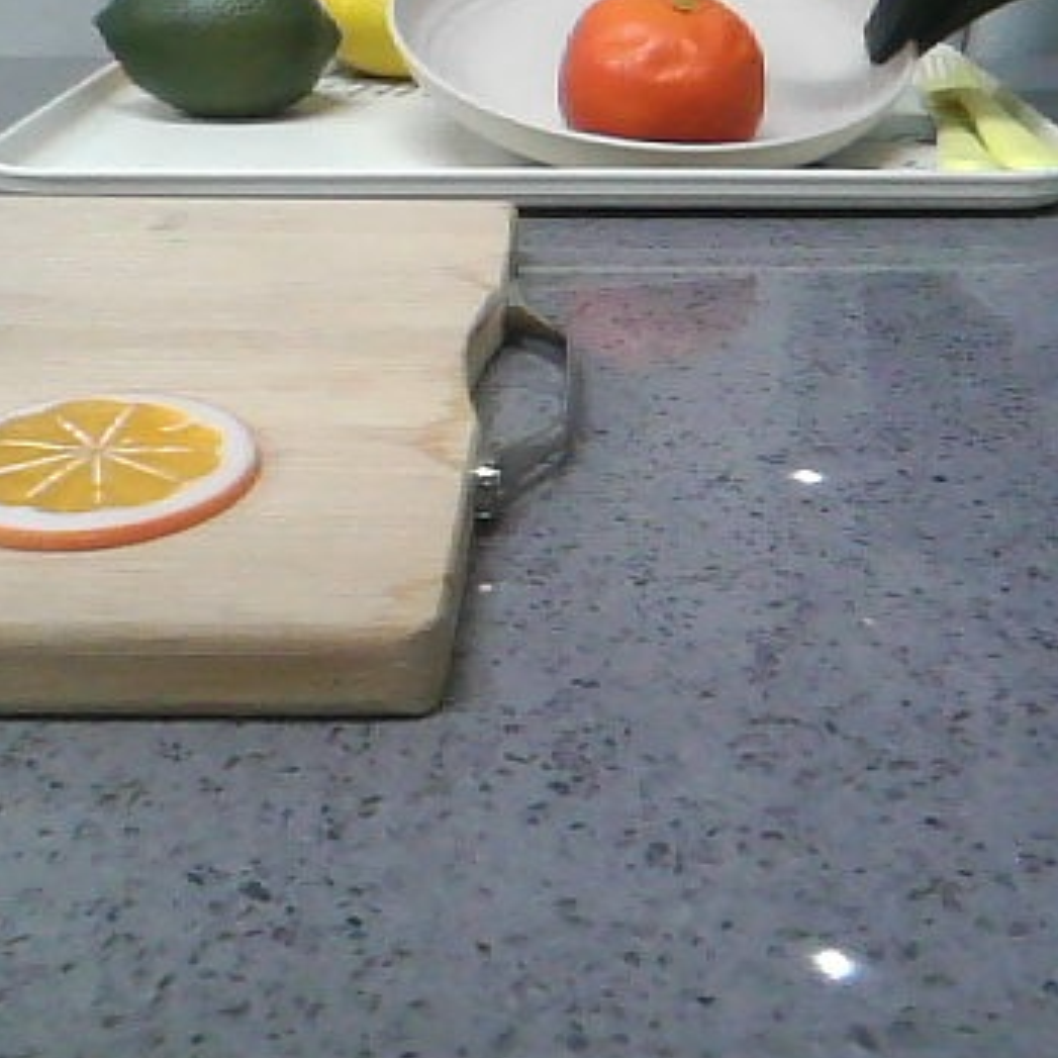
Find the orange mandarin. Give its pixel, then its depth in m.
(638, 62), 0.478 m
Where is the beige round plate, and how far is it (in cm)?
(486, 19), 59.3 cm
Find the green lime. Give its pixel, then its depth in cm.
(192, 34), 57.3 cm
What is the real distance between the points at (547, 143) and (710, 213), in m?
0.06
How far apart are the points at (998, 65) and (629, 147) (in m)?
0.35
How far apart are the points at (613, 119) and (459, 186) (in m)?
0.06
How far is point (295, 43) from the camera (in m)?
0.58
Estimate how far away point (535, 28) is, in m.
0.59
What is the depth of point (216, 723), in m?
0.23
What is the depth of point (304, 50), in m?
0.59
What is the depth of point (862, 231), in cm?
48.3
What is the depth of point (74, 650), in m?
0.23
